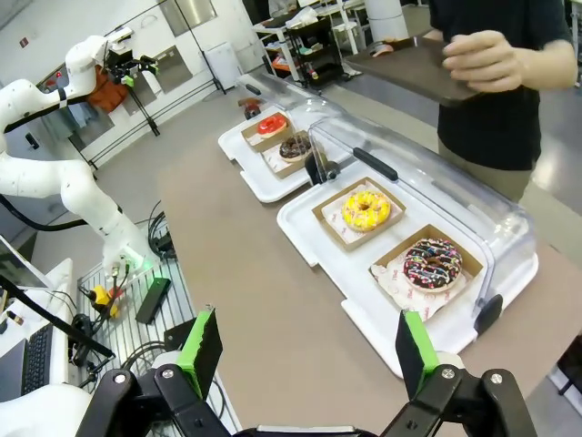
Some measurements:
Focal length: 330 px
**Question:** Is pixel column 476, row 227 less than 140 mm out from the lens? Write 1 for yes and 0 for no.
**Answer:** 0

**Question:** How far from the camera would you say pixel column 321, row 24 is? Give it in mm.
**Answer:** 2965 mm

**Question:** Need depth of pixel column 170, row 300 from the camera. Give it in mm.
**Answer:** 884 mm

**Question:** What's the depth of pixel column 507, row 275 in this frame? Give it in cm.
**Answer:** 39.4 cm

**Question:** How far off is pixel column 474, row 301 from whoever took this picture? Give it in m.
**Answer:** 0.440 m

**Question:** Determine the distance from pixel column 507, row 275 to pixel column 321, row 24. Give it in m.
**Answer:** 3.353 m

